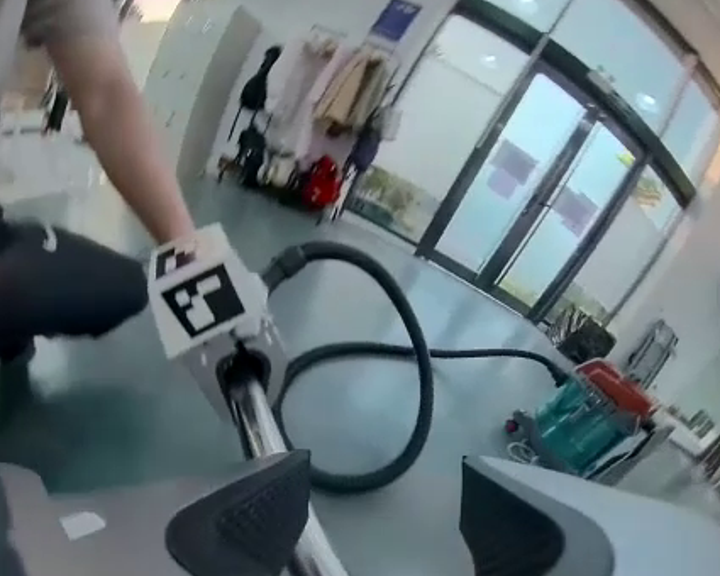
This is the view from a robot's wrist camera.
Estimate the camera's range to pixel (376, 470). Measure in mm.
about 511 mm
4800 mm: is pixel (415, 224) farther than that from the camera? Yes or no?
no
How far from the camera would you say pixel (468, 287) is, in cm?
about 267.4 cm
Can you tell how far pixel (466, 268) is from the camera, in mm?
about 2785 mm
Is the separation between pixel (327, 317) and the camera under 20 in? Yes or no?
no
